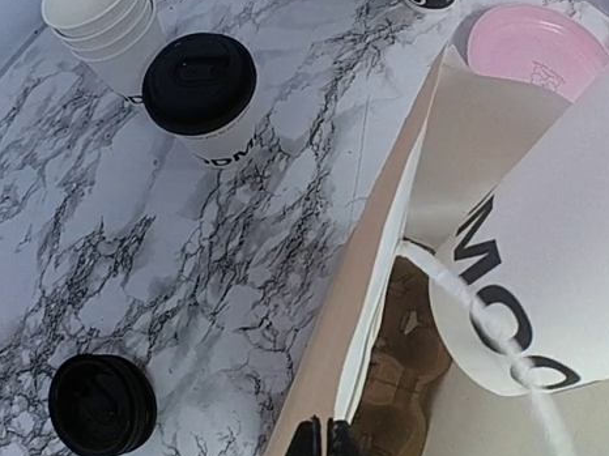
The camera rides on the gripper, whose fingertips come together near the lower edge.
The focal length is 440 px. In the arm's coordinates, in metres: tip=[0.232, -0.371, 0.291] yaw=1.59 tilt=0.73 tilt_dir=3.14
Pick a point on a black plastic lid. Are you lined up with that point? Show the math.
Black plastic lid: pixel (200, 82)
Where the gripper would land, going straight down: (321, 369)
Error right in the picture: about -0.084 m
Error up in the picture: about 0.202 m
Picture right, in the arm's axes = (cos(yaw), sin(yaw)) = (cos(1.59), sin(1.59)) = (-0.019, 1.000)
Picture up, in the arm's axes = (-sin(yaw), cos(yaw)) = (-1.000, -0.019)
Move = error right * picture right + error up * picture up = -0.084 * (-0.019, 1.000) + 0.202 * (-1.000, -0.019) = (-0.200, -0.088) m
Goal = tip + move = (0.232, -0.371) + (-0.200, -0.088) = (0.032, -0.459) m
Distance to move = sqrt((-0.200)^2 + (-0.088)^2) = 0.219 m
Lined up (within 0.02 m)? 0.219 >= 0.02, so no
